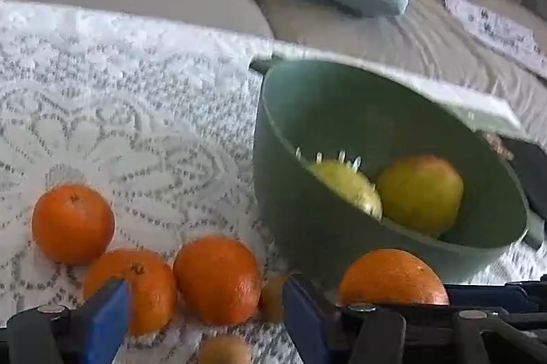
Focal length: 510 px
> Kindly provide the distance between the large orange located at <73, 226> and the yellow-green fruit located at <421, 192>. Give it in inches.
9in
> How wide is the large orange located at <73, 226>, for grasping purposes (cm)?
4cm
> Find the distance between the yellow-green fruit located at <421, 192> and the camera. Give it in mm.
329mm
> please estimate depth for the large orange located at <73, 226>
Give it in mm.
242mm
